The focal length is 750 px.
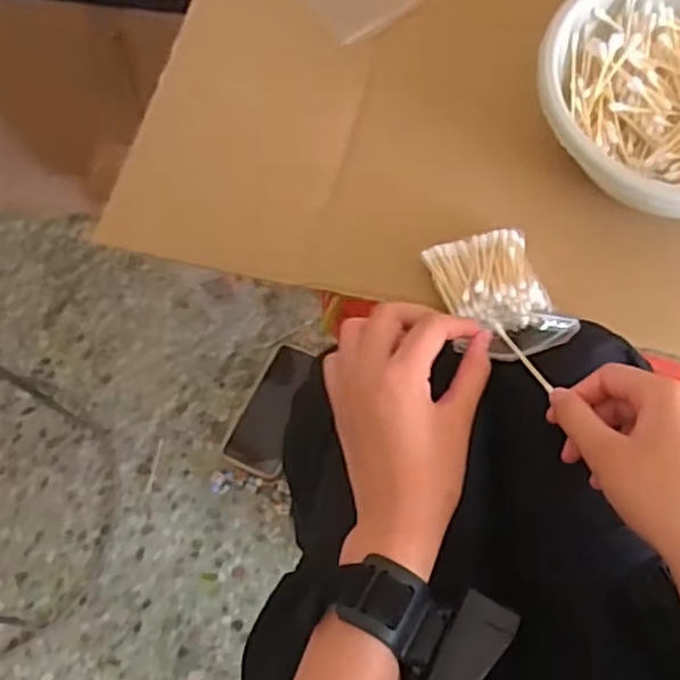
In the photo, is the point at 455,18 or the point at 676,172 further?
the point at 455,18

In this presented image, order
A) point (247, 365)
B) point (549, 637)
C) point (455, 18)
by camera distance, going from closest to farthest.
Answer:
point (549, 637)
point (455, 18)
point (247, 365)

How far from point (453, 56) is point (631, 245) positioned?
0.651 feet

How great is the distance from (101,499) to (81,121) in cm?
47.8

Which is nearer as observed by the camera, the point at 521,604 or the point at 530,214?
the point at 521,604

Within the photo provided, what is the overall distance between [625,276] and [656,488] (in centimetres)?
22.7

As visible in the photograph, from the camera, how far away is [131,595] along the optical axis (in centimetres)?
88.4

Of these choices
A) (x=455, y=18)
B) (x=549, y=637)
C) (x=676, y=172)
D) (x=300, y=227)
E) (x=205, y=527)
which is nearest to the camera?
(x=549, y=637)

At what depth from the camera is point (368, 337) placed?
15.43 inches

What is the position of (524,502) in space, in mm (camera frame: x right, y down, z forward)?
(103, 91, 398)

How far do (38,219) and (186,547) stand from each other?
52.4cm

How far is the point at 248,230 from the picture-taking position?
0.54m

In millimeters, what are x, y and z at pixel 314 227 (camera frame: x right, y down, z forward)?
(-14, -75, 546)

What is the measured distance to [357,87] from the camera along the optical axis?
1.917ft

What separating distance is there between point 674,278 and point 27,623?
0.80m

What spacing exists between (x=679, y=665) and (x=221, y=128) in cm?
45.2

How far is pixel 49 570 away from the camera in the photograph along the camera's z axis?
0.91 meters

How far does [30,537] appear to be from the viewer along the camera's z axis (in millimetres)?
942

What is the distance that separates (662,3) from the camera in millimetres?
521

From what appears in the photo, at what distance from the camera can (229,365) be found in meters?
1.01

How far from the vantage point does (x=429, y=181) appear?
558 millimetres

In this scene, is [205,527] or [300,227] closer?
[300,227]

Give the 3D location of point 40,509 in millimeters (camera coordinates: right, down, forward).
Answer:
(-359, 212, 948)
